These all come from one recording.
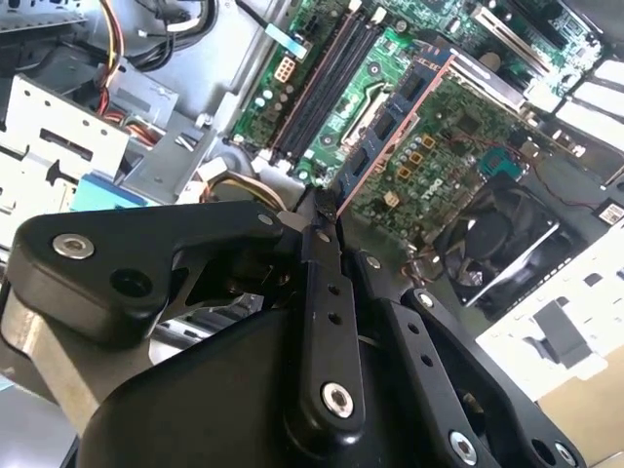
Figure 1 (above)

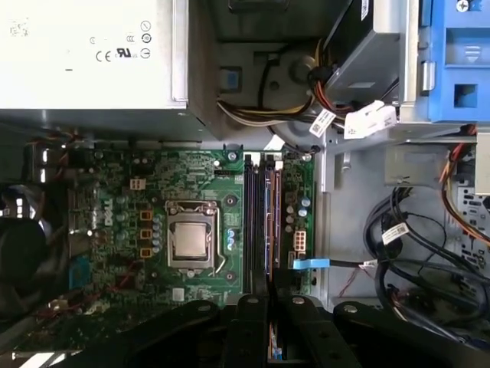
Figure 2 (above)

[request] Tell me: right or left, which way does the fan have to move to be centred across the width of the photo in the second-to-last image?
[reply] left
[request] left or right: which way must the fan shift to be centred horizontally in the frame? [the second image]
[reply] right
